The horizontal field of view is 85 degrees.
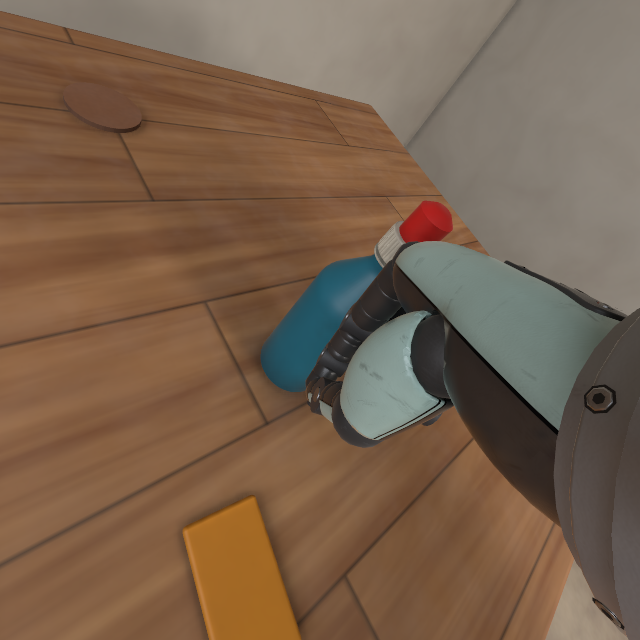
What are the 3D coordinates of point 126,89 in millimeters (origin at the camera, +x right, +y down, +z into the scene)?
(-224, -267, 402)

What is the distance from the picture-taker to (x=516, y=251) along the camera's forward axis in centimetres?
213.5

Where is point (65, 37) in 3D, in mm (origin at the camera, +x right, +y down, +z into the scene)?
(-291, -323, 397)

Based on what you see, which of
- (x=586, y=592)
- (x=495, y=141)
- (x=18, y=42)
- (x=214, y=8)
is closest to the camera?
(x=18, y=42)

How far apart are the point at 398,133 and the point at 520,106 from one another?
2.312ft

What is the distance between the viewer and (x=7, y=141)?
0.294 m

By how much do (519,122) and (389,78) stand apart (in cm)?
78.5

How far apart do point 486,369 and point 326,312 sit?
0.516 ft

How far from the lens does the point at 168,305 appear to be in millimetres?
289

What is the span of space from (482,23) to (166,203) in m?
2.341

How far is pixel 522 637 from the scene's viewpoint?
0.958ft

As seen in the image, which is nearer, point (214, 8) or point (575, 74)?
point (214, 8)

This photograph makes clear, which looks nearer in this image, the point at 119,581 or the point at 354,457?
the point at 119,581

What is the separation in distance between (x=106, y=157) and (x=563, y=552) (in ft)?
2.013

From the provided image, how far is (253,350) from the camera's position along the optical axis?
30.7cm

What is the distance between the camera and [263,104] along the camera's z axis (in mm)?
540

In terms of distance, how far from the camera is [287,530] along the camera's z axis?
0.246m

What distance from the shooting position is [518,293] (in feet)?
0.244

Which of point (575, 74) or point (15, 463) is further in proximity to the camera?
point (575, 74)

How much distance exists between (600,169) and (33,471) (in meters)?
2.387

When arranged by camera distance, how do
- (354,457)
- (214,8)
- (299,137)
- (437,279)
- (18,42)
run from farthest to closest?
(214,8)
(299,137)
(18,42)
(354,457)
(437,279)

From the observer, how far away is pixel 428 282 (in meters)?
0.100

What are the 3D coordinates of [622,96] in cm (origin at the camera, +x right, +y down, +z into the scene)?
(143.3, -105.9, 164.5)
